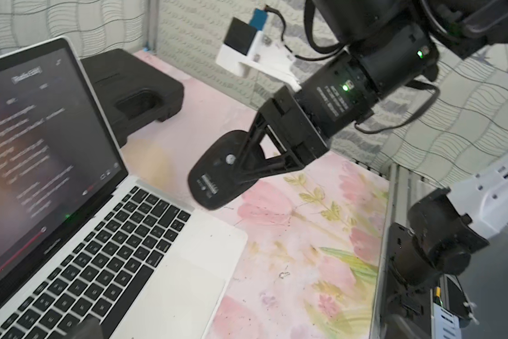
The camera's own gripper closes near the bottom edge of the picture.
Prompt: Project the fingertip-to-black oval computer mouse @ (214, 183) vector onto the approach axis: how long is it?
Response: 8.6 inches

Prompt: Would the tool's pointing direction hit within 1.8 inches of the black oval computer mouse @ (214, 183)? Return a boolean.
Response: false

